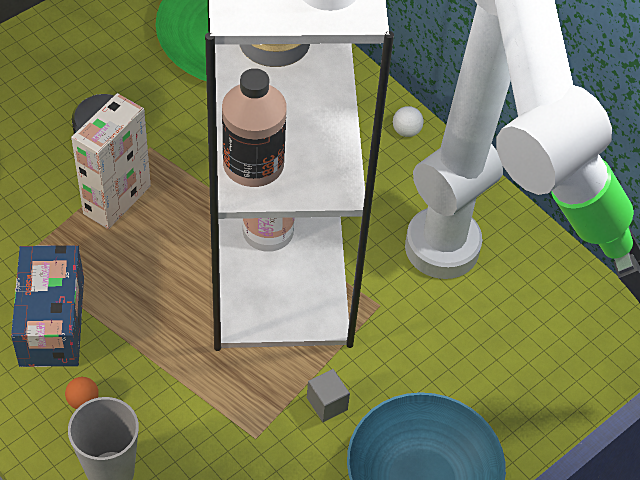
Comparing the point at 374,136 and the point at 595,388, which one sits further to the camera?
the point at 595,388

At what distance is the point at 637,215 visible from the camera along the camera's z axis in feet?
5.83

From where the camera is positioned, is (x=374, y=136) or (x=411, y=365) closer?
(x=374, y=136)

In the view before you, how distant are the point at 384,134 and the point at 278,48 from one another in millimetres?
382

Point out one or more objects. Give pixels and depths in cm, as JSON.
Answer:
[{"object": "bottle", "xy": [253, 130], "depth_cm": 143.9}, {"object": "ball", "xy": [81, 391], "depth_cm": 164.2}]

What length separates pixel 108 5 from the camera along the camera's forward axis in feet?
6.76

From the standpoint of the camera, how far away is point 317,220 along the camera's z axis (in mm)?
1835

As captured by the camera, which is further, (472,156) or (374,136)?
(472,156)

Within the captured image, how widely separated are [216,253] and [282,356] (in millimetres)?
228

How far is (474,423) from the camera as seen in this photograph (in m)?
1.64

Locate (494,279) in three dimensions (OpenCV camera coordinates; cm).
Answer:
(22.8, 5.2, 180.9)

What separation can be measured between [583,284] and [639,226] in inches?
4.11

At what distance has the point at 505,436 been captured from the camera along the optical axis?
1678 millimetres

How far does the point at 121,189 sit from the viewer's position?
1797 millimetres

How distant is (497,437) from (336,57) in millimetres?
485

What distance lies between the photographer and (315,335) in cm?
173.2

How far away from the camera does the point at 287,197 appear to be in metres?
1.51

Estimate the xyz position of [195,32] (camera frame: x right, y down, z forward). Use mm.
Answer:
(-183, -304, 2031)
